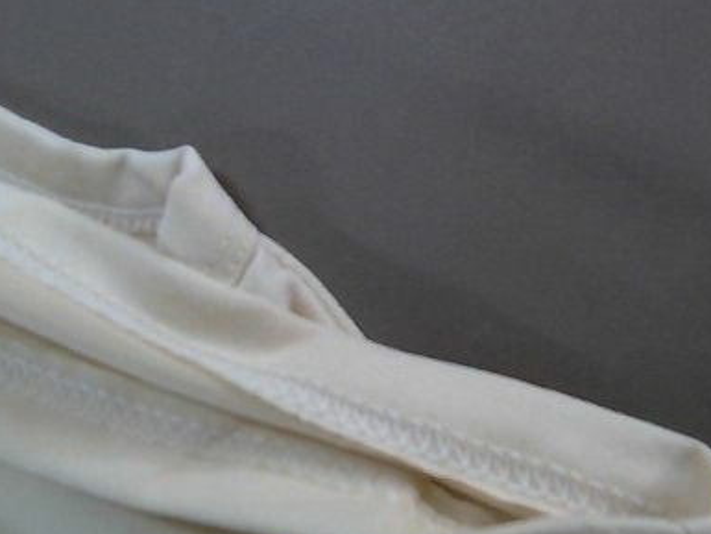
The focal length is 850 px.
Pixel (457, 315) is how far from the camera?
158 mm.
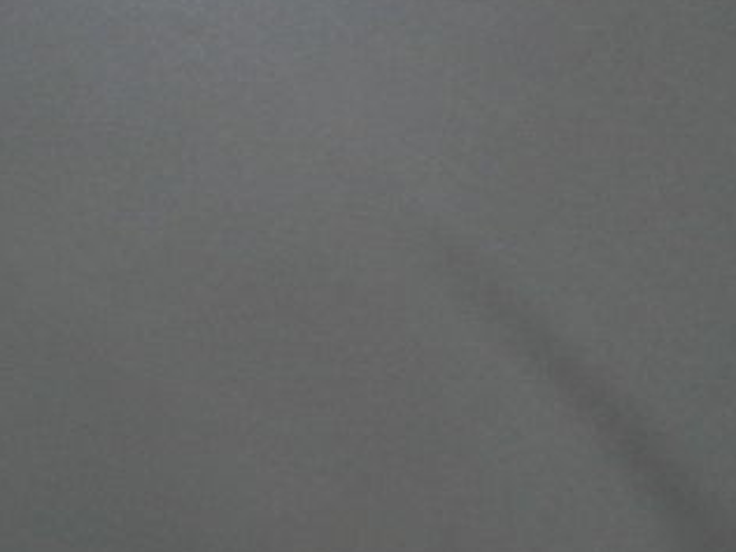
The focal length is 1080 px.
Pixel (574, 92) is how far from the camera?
234 mm.
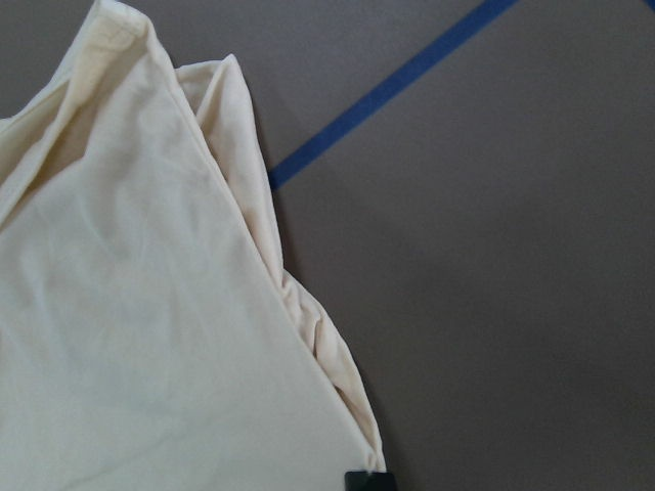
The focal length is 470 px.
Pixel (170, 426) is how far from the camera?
241 mm.
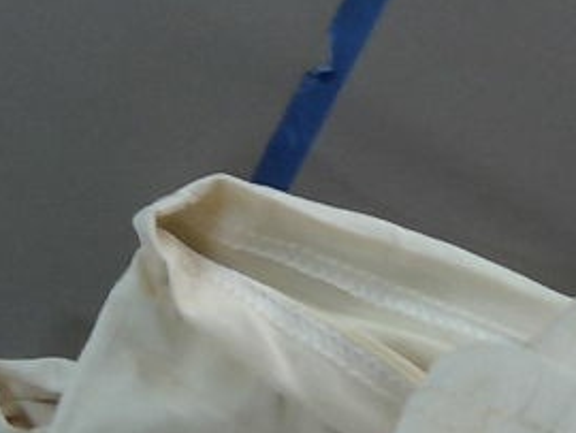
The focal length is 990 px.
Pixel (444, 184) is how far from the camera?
239 mm.
